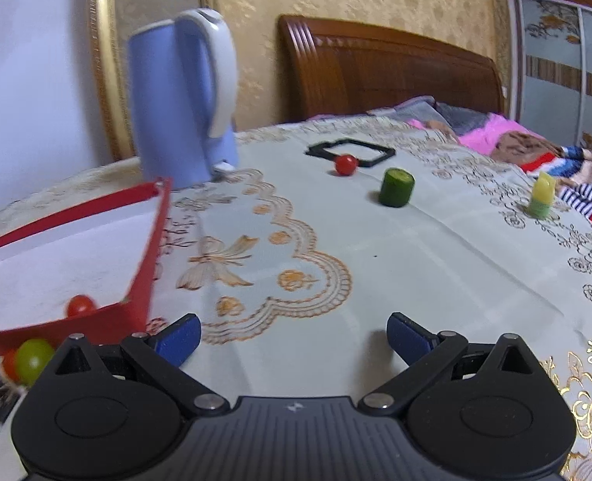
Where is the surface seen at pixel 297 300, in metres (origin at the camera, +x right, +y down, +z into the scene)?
(0.001, 0.038, 0.181)

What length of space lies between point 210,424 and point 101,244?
27.4 centimetres

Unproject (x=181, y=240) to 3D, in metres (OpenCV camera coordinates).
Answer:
(-0.103, 0.000, 0.246)

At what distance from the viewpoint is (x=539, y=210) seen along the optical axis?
0.235m

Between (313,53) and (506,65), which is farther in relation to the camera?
(506,65)

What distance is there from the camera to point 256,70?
2.879 feet

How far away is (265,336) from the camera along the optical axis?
15.8 centimetres

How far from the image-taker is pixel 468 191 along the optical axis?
293 millimetres

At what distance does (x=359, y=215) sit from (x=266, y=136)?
340mm

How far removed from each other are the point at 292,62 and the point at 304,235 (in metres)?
0.864

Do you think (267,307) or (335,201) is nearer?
(267,307)

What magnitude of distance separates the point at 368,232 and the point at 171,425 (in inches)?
8.42

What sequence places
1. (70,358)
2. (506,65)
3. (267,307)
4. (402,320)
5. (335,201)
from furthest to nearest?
(506,65), (335,201), (267,307), (402,320), (70,358)

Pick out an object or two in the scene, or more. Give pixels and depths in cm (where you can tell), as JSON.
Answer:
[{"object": "green grape", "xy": [33, 359]}, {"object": "cucumber chunk", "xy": [395, 188], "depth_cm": 26.3}, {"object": "cherry tomato", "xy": [80, 305], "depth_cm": 15.2}, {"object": "wooden headboard", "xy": [391, 75], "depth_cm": 104.4}]

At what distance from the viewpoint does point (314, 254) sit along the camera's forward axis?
21.8 centimetres

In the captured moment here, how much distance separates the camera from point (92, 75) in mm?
628

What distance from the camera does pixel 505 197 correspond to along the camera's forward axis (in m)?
0.281

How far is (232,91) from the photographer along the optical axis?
11.22 inches
